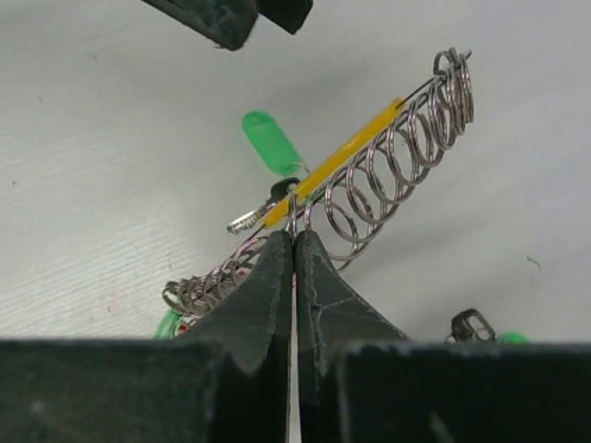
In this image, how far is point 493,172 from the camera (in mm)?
335

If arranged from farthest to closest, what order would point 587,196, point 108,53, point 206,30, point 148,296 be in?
point 108,53 > point 587,196 > point 148,296 > point 206,30

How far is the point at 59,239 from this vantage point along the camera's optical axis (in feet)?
1.048

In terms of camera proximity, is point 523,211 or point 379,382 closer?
point 379,382

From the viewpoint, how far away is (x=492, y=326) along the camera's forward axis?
1.006 ft

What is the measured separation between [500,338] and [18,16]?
0.374 meters

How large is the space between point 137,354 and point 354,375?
13mm

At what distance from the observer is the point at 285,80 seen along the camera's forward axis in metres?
0.354

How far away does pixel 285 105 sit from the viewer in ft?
1.141

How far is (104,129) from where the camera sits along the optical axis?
0.342 metres

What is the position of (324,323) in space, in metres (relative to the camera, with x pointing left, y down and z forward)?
(-0.005, 0.015, 0.085)

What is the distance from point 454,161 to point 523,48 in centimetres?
10.3

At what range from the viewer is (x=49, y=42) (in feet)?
1.185

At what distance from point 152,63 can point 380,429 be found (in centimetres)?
35.9

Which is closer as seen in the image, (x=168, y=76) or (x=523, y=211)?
(x=523, y=211)

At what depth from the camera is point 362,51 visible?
0.361 m

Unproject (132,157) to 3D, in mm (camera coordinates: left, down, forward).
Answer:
(101, -40, 335)

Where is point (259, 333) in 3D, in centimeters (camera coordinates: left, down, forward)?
(0.5, 1.6, 8.1)

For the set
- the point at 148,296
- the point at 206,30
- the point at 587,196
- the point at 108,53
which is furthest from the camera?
the point at 108,53

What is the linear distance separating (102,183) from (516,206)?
0.251 metres

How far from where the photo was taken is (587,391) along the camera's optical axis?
32mm

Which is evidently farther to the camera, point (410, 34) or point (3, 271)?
point (410, 34)

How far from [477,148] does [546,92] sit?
67 millimetres
